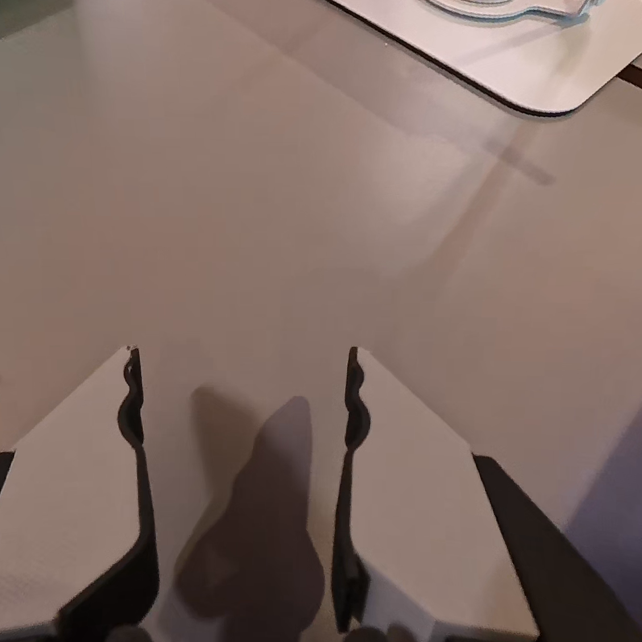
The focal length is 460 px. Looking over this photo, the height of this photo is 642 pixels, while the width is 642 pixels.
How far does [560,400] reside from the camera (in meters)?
0.201

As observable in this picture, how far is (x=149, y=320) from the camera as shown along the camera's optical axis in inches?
7.28

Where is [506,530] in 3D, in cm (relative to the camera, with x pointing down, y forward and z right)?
(3.5, 7.7, 3.0)

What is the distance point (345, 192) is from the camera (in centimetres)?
24.8

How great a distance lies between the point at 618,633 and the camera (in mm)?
62

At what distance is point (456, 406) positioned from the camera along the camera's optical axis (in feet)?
0.623

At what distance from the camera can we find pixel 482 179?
0.270 meters

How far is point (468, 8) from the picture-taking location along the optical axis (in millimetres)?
349

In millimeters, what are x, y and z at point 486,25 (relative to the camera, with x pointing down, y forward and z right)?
(-181, 350, 98)

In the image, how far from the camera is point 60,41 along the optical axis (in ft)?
0.918

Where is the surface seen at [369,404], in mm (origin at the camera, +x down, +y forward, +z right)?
(20, 107, 10)

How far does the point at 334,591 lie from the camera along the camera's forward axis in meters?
0.133
